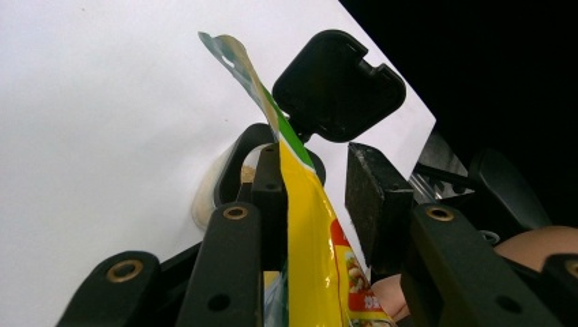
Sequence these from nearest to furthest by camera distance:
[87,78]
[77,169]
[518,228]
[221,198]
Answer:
1. [221,198]
2. [77,169]
3. [87,78]
4. [518,228]

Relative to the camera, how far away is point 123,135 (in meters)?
0.244

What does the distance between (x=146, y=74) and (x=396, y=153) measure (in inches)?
12.58

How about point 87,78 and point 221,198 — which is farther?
point 87,78

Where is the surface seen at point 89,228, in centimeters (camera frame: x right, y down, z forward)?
(-14.6, 4.7, 21.4)

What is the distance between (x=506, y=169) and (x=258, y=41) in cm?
37.5

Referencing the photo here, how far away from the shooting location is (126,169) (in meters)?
0.238

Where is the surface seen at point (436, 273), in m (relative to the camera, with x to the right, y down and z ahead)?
(0.031, 0.023, 0.061)

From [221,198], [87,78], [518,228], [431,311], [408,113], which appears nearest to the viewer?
[431,311]

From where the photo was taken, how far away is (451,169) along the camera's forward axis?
1.517 metres

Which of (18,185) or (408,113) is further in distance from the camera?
(408,113)

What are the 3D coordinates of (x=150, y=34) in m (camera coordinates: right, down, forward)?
(-0.132, -0.123, 0.281)

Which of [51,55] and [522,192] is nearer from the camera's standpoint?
[51,55]

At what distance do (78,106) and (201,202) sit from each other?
0.122m

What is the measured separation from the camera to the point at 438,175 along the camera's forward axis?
137.8 cm

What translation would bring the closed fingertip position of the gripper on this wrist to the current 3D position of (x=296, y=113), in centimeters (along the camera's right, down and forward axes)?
(-0.4, -3.9, 10.9)

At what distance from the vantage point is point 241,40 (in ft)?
1.097

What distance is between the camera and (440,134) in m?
1.330

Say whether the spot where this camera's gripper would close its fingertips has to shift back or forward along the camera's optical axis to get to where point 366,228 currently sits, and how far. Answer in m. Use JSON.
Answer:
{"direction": "back", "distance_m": 0.022}

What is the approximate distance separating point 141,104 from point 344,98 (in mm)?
177

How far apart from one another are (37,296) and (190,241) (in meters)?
0.100

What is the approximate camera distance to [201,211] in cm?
25.0

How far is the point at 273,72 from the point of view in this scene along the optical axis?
34.4 cm

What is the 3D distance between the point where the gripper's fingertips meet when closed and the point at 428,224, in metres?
0.049

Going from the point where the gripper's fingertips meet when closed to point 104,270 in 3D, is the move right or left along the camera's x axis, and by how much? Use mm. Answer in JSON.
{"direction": "left", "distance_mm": 46}

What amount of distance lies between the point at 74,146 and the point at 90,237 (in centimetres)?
7.1

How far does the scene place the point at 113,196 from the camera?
0.228 metres
